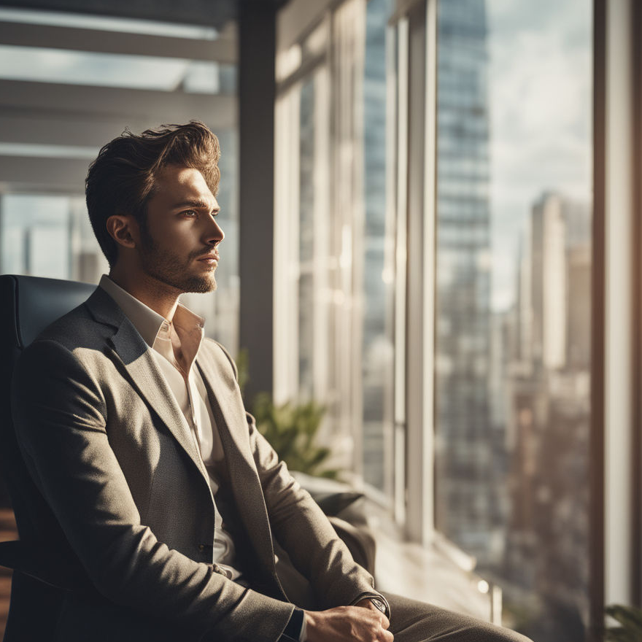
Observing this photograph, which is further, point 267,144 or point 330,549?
point 267,144

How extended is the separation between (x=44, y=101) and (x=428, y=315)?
13.4 ft

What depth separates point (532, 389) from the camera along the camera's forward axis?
3259 millimetres

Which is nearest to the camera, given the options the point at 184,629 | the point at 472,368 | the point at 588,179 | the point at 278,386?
the point at 184,629

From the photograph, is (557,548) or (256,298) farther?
(256,298)

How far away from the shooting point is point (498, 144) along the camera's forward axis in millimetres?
3513

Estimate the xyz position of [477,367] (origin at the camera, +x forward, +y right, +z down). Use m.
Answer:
(3.75, 0.79, 0.23)

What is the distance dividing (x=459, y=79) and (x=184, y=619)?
3282 mm

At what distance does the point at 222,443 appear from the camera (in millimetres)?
1547

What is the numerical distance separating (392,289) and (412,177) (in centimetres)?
77

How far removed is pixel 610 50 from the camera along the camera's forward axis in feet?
7.22

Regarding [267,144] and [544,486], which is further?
[267,144]

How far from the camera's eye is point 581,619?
2.75m

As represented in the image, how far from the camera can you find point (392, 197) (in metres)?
4.52

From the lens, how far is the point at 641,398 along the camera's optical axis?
220cm

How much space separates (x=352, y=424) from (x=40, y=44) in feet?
12.8

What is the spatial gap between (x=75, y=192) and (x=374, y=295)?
3.64 m

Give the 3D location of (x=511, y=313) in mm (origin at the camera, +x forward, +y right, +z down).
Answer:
(3411, 870, -35)

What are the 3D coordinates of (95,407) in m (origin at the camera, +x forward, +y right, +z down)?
(1.30, -0.39, 0.15)

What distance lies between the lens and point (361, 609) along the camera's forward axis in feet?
4.39

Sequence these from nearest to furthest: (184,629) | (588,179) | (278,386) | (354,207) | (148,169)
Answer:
(184,629), (148,169), (588,179), (354,207), (278,386)

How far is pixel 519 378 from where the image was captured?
133 inches

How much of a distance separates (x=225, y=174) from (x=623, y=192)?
4.59 m
